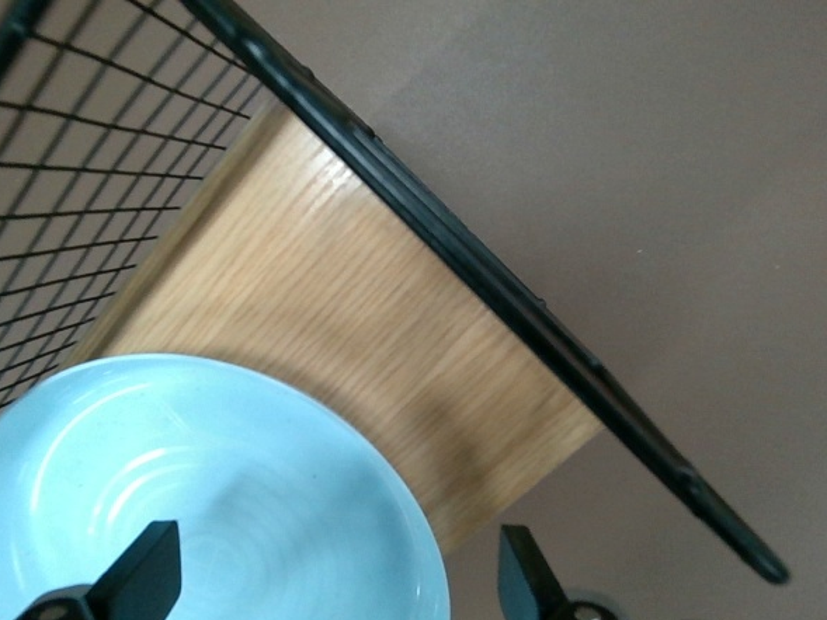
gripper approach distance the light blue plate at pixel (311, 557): 32 mm
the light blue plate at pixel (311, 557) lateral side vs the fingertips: left
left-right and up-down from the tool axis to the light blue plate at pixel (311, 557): left: 15 mm, down: 24 mm
